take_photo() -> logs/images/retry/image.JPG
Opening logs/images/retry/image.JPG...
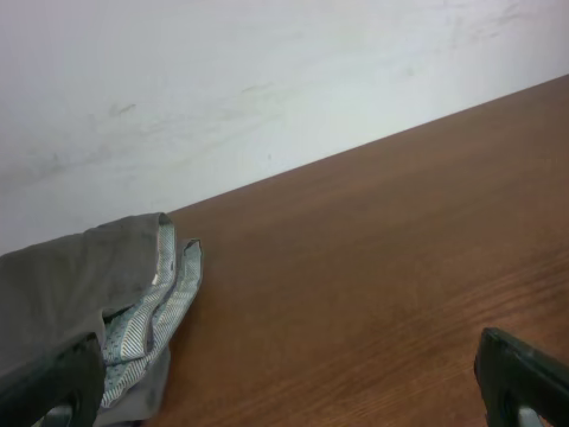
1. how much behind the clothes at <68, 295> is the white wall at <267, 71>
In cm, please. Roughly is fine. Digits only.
19
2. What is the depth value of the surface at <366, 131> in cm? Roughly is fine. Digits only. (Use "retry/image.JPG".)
66
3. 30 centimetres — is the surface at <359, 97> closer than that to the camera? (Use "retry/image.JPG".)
no
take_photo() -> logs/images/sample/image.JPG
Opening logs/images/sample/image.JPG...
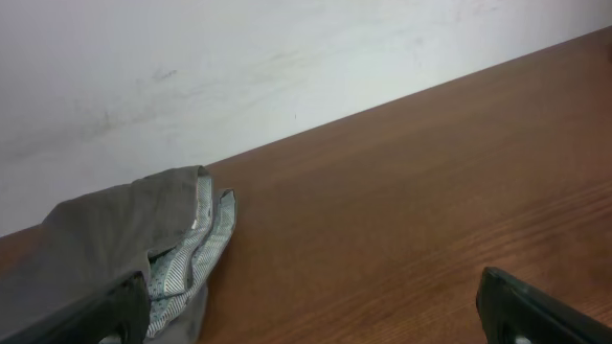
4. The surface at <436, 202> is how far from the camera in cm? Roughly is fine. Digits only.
38
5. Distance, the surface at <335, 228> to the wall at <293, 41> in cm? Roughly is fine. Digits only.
34
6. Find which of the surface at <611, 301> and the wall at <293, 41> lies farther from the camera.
wall at <293, 41>
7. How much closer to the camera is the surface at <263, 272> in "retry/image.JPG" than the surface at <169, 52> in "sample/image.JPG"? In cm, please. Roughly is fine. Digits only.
11
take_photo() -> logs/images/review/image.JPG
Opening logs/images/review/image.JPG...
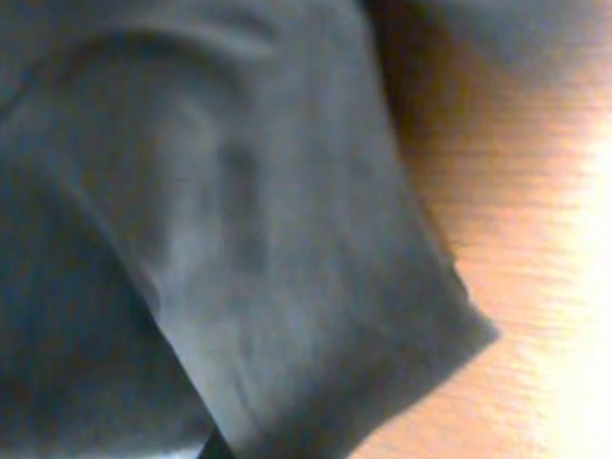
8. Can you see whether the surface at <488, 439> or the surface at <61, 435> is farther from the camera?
surface at <61, 435>
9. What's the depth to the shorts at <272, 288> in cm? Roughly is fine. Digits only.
9
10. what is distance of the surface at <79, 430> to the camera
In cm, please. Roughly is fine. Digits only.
13
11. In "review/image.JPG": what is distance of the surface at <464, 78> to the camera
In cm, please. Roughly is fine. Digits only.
7
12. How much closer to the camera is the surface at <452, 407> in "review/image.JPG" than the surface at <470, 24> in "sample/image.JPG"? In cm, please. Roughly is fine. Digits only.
54
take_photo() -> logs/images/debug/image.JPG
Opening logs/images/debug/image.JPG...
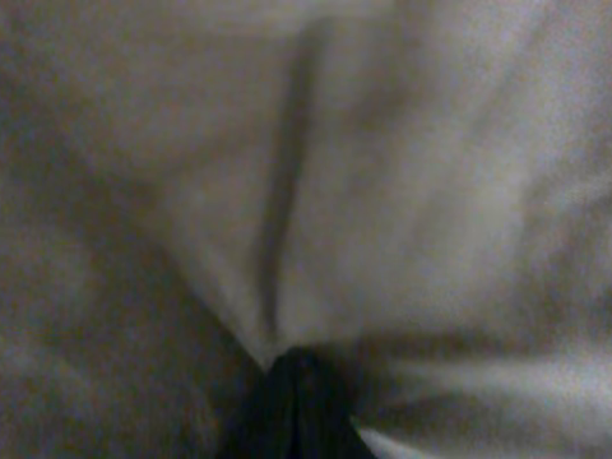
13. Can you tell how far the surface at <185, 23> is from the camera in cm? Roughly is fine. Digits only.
12
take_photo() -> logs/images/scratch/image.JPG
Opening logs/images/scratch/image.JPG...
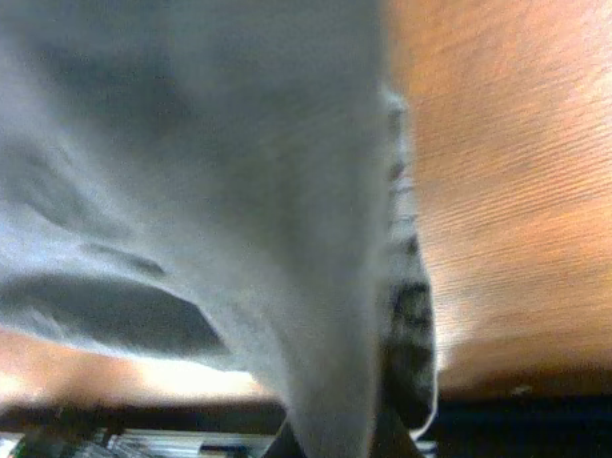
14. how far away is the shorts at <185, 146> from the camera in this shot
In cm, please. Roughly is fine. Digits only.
13
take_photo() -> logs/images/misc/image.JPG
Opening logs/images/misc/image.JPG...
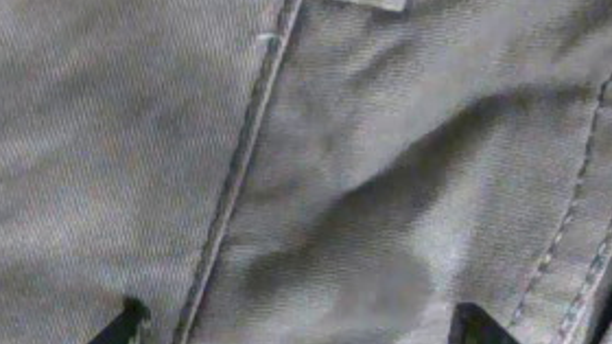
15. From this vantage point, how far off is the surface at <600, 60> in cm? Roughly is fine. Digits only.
11
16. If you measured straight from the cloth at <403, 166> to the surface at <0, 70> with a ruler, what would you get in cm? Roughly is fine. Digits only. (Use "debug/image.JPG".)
12
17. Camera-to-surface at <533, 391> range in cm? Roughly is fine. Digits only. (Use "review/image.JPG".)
10
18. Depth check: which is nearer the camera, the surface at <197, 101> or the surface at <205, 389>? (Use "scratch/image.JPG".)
surface at <197, 101>
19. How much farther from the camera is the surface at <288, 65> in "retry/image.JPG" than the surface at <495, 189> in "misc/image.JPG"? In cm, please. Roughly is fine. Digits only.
47
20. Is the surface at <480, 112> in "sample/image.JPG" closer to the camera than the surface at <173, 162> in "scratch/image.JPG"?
no
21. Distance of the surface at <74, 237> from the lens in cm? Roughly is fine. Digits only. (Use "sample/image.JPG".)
40
